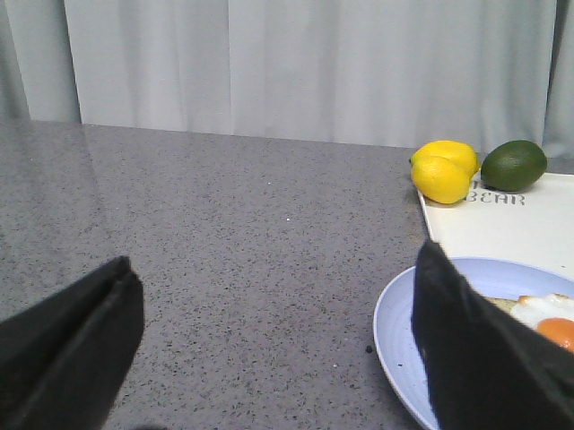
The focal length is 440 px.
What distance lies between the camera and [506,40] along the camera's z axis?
66.7 cm

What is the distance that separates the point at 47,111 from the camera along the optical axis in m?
0.824

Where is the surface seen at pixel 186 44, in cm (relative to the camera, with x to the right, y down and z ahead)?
(-16.7, -24.8, 72.7)

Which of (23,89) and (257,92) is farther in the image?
(23,89)

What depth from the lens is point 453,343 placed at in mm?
87

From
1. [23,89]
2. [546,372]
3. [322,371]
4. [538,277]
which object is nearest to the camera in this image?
[546,372]

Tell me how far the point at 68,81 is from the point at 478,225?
0.715 meters

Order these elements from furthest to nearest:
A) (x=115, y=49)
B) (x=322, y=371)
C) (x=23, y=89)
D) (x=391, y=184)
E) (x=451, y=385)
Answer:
(x=23, y=89)
(x=115, y=49)
(x=391, y=184)
(x=322, y=371)
(x=451, y=385)

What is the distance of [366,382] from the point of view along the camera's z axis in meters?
0.333

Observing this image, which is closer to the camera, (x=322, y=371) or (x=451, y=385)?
(x=451, y=385)

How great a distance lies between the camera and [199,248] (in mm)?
483

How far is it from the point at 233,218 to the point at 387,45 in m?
0.377

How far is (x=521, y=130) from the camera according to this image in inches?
28.36

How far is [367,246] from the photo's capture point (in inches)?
19.35

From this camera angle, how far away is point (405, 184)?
0.627 m

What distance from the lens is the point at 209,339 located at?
367 mm

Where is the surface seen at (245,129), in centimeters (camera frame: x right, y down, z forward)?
(-7.6, -11.7, 78.2)

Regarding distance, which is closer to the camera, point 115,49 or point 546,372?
point 546,372

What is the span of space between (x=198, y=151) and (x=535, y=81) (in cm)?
53.3

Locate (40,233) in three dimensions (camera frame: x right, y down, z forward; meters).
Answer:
(-0.280, 0.043, 0.503)

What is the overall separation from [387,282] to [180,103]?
0.510m

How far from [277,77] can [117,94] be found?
291 millimetres

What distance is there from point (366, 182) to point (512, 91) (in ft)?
0.943
